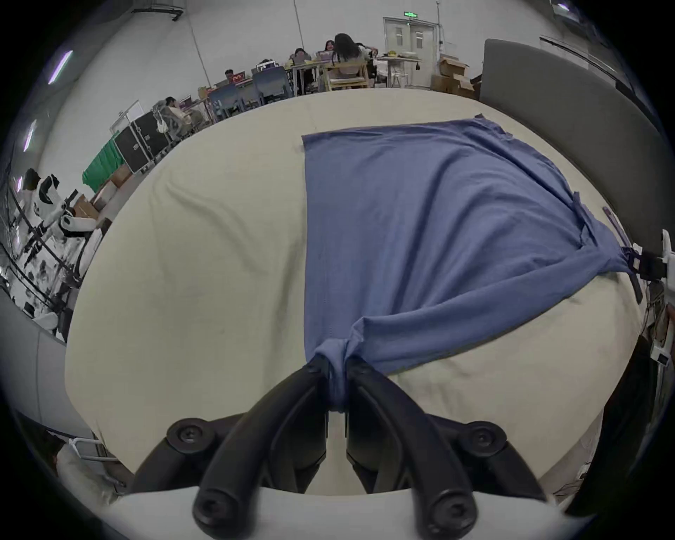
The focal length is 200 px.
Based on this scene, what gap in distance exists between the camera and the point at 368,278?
0.673ft

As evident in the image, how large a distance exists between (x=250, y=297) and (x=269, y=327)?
0.139 feet

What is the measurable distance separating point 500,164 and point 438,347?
0.404m

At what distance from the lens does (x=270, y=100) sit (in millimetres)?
3116

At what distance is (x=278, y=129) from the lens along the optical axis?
48.8 centimetres

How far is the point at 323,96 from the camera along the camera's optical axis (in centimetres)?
75.9

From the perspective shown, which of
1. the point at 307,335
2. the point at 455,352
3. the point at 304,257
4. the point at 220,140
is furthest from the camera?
the point at 220,140

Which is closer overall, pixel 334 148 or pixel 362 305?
pixel 362 305

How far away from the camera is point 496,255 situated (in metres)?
0.193

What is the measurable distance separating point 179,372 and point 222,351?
0.074 metres

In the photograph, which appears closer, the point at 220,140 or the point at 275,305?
the point at 275,305

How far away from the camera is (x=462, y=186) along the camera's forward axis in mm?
254

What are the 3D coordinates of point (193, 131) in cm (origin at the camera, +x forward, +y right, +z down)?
(241.4, -261.7, -253.8)

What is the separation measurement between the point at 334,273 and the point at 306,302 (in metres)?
0.042

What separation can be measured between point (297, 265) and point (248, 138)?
1.772 feet

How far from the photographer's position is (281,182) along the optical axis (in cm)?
30.7

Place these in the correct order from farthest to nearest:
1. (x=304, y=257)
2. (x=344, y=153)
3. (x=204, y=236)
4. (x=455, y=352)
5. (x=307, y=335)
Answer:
(x=344, y=153), (x=204, y=236), (x=304, y=257), (x=307, y=335), (x=455, y=352)

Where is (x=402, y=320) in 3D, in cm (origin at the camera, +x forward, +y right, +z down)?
(16.4, 5.6, 4.2)

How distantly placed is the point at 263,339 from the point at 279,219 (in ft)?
0.516

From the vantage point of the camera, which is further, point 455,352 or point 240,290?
point 240,290

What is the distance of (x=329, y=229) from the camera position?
9.43 inches

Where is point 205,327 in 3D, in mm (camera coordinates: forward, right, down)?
(190, -151, 65)

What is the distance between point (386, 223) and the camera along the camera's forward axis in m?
0.237
